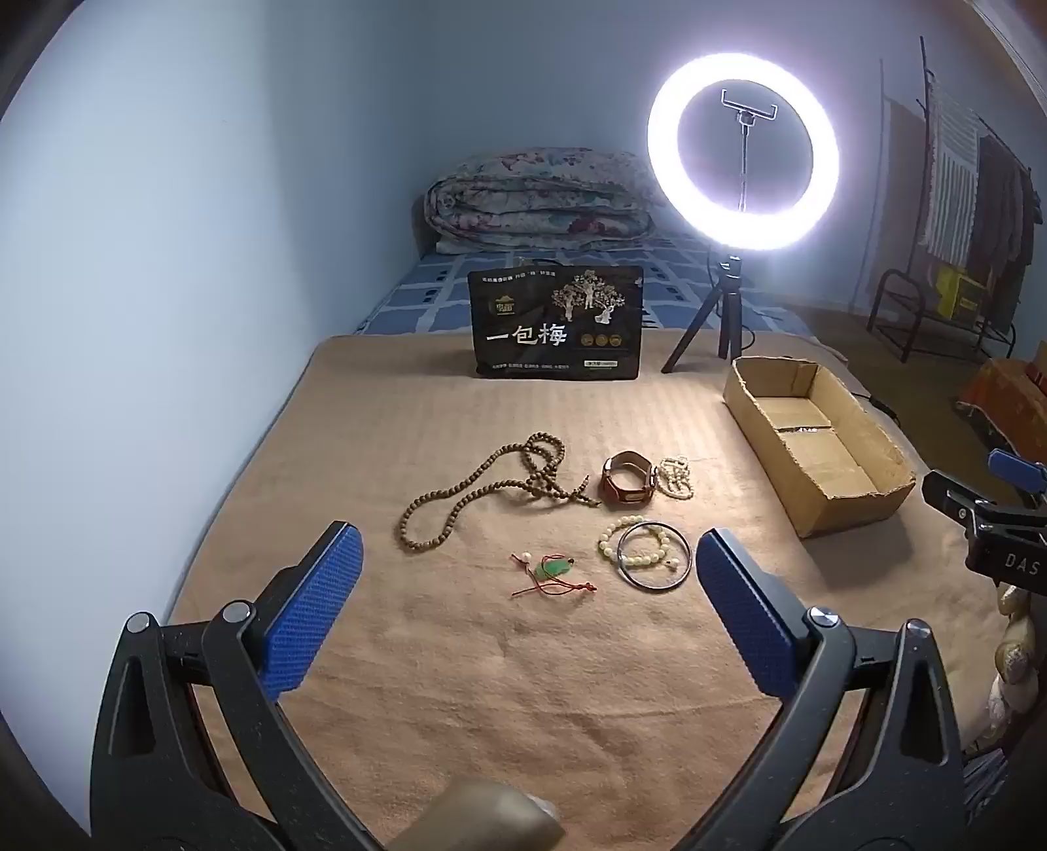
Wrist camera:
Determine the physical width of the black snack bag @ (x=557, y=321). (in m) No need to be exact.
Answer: about 0.16 metres
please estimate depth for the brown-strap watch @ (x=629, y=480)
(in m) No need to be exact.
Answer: about 0.41 metres
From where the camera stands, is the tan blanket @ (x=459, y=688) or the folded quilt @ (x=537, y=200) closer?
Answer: the tan blanket
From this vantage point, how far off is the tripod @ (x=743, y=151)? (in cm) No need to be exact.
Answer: about 36 centimetres
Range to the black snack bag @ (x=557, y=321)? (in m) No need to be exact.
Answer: about 0.55 metres
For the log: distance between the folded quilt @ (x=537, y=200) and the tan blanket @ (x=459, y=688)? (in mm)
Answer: about 1197 millimetres
